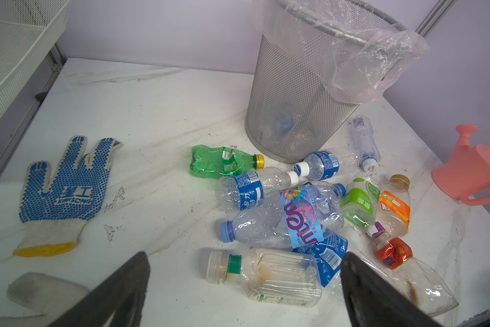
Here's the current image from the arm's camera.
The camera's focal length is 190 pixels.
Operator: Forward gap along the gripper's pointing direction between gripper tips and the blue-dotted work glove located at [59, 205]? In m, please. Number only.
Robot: 0.182
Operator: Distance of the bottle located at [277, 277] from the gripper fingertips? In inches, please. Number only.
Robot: 8.5
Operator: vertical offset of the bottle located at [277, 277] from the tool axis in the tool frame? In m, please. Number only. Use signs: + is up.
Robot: -0.181
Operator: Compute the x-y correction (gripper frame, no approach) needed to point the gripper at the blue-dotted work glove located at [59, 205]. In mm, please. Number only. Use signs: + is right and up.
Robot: [-300, -117]
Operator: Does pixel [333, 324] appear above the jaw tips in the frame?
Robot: no
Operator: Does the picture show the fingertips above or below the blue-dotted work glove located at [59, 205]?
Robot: below
